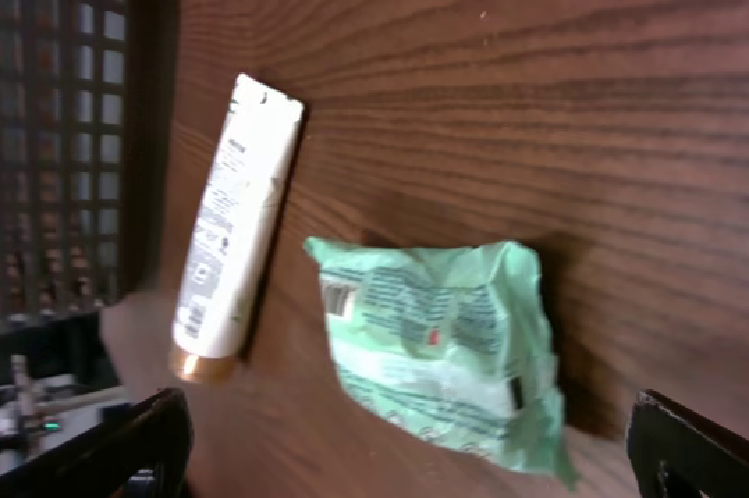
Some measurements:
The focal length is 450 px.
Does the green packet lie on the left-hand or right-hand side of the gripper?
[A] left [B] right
[B]
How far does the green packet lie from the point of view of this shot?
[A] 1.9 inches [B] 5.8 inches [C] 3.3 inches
[B]
